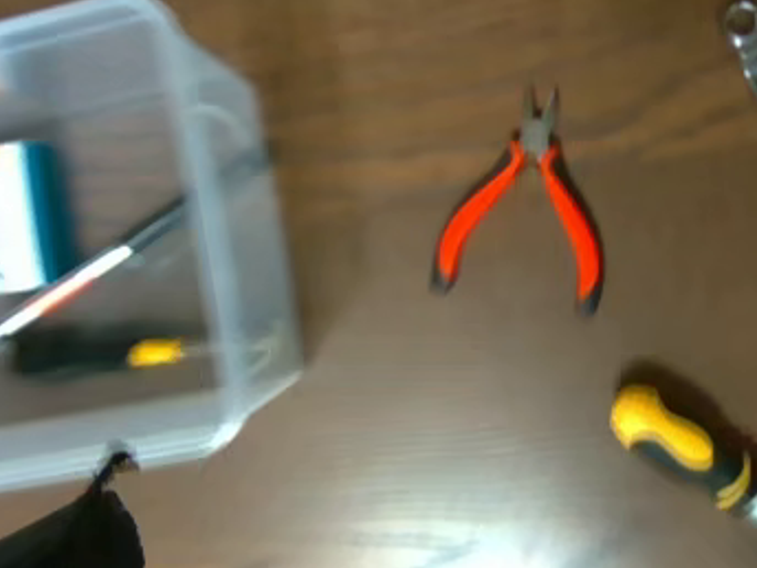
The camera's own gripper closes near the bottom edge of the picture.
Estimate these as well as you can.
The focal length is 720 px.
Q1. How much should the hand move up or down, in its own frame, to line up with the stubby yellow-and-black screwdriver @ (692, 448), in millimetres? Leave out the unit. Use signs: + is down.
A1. 126

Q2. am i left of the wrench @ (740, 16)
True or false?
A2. true

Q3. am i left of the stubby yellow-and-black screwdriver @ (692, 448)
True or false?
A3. true

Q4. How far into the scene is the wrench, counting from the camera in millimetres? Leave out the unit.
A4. 334

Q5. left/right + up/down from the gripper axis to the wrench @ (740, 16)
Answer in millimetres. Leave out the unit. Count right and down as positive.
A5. (124, -49)

